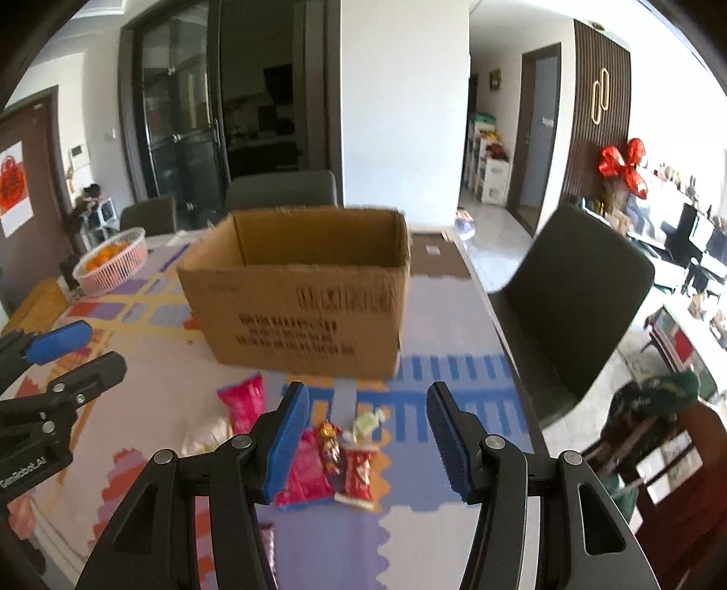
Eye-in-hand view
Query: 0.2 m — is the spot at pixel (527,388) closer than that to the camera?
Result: No
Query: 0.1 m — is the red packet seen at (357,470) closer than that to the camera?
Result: No
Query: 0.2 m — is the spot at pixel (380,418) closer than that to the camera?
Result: No
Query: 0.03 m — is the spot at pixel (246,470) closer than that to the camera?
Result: No
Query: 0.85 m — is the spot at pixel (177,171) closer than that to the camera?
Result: No
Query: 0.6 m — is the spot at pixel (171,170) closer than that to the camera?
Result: No
